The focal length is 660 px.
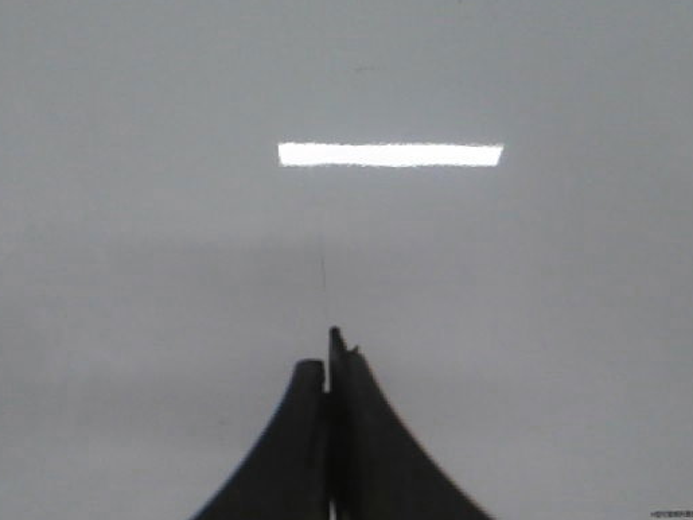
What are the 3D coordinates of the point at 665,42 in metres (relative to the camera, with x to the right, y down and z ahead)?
(0.143, -0.098, 0.302)

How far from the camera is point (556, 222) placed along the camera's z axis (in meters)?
0.30

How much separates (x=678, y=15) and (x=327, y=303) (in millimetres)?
205

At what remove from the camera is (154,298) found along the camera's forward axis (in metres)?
0.31

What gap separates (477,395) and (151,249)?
16.4cm

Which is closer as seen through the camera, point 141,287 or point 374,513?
point 374,513

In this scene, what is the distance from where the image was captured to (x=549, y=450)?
0.30m

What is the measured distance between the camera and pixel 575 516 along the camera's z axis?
0.30 m

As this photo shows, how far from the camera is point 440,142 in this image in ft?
0.99

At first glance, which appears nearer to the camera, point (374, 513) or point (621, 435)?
point (374, 513)

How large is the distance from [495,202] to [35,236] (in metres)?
0.21

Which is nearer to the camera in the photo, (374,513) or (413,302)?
(374,513)

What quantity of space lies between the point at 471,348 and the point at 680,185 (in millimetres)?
118

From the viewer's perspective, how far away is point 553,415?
0.30m

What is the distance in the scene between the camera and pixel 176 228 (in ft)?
1.00

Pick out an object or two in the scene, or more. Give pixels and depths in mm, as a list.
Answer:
- whiteboard (98, 53): 301 mm

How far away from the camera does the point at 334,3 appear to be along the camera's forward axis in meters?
0.30

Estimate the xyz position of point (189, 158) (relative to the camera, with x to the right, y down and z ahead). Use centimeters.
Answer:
(-7.3, -4.7, 30.4)
